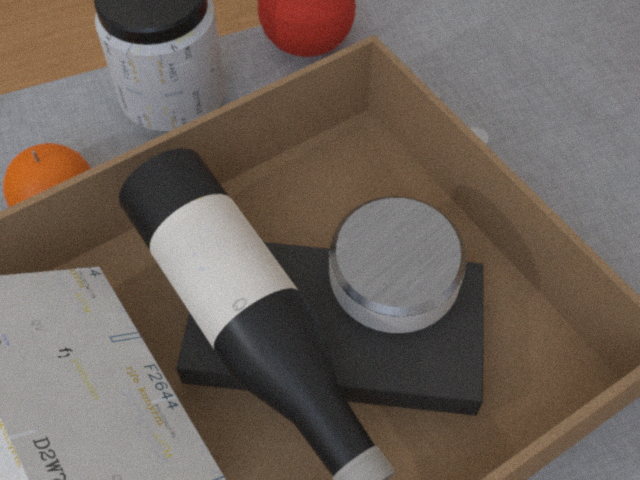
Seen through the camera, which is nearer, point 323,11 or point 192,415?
point 192,415

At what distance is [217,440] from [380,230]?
164 millimetres

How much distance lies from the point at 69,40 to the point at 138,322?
60.59 inches

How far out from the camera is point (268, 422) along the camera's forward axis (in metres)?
0.49

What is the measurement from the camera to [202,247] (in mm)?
450

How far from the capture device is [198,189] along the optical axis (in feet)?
1.54

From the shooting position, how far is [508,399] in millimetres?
495

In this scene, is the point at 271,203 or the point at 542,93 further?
the point at 542,93

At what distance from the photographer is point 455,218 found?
57.1 cm

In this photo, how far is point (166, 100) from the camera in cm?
58.6

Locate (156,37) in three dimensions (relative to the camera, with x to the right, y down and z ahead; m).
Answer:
(-0.113, -0.140, 0.539)

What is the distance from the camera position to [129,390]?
428 mm

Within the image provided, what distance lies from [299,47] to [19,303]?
31.2 centimetres

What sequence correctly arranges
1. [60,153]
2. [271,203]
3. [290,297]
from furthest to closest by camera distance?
[271,203], [60,153], [290,297]

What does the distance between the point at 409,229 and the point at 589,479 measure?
0.608ft

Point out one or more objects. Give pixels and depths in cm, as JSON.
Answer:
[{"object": "bottle", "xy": [247, 306], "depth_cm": 43.4}]

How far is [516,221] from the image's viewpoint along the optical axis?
1.702 ft

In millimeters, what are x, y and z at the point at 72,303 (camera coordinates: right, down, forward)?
(-144, 37, 454)
